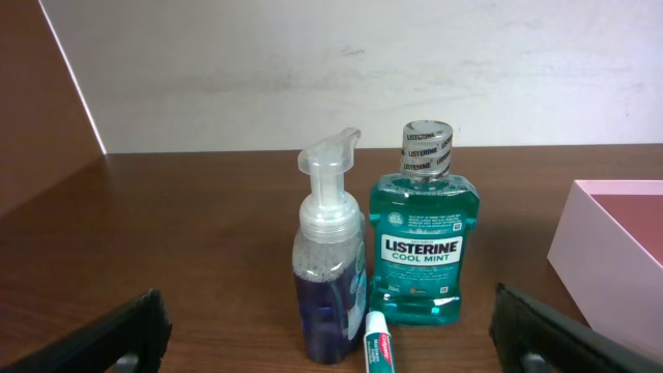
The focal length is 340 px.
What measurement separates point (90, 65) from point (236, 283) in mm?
541

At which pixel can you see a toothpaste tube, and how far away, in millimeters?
[380,342], 252 millimeters

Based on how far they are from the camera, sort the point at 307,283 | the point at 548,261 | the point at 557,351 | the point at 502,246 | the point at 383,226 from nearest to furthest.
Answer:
the point at 557,351 < the point at 307,283 < the point at 383,226 < the point at 548,261 < the point at 502,246

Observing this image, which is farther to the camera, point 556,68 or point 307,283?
point 556,68

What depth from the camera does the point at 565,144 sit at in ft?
1.923

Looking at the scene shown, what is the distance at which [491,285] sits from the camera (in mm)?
322

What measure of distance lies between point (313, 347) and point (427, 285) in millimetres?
99

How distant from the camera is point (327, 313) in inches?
9.06

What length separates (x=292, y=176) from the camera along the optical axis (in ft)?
1.795

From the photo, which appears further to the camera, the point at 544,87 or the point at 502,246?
the point at 544,87

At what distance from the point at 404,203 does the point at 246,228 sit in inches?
10.29

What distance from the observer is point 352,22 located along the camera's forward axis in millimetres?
527

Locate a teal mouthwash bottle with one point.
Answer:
(425,238)

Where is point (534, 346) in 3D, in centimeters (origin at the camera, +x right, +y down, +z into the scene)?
(4.6, 3.7, 7.6)

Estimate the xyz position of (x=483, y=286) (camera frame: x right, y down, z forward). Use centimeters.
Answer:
(14.5, 9.5, 32.1)

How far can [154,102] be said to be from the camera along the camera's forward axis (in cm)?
63.1

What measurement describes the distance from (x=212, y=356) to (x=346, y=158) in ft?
0.658

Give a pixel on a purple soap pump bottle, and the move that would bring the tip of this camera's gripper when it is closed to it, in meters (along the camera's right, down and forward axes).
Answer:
(330, 280), offset (0.000, 0.026, 0.121)

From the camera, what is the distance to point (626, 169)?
1.631 ft

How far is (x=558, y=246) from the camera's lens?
0.323 m
